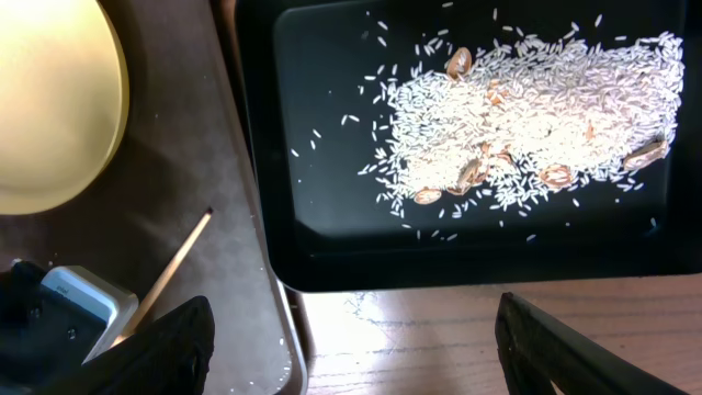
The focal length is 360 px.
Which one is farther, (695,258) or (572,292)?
(572,292)

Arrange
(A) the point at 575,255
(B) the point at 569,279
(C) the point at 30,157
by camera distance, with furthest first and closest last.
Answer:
(C) the point at 30,157 → (A) the point at 575,255 → (B) the point at 569,279

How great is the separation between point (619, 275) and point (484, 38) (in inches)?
6.35

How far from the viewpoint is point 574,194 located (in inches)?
9.25

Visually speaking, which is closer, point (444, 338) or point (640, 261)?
point (640, 261)

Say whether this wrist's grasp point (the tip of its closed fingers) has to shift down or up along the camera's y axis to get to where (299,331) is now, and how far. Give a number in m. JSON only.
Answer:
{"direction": "down", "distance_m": 0.070}

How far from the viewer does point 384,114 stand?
9.16 inches

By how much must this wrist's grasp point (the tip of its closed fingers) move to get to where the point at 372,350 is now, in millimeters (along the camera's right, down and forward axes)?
(19, 85, 180)

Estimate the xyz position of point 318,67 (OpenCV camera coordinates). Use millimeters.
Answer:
(-19, -83, 230)

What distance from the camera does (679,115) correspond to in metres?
0.220

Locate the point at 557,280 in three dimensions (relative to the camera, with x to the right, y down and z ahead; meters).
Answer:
(0.124, 0.050, 0.209)

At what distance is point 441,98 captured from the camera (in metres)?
0.227

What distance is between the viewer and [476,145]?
9.12 inches

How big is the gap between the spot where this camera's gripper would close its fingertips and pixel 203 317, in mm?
38

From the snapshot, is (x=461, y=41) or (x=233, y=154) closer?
(x=461, y=41)

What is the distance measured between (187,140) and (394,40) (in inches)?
6.10

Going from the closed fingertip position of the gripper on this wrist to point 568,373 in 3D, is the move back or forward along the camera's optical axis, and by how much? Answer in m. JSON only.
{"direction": "back", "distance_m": 0.036}

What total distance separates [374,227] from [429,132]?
2.94 inches

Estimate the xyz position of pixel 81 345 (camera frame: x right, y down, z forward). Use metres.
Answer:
(-0.132, 0.074, 0.175)

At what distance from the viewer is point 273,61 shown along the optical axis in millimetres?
229

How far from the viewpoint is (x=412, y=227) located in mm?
248

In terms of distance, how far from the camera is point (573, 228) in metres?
0.240

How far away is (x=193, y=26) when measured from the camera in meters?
0.230

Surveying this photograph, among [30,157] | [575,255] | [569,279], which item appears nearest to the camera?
[569,279]

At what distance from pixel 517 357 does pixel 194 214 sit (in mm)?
235

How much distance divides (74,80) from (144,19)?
0.221ft

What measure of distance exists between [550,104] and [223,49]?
0.697ft
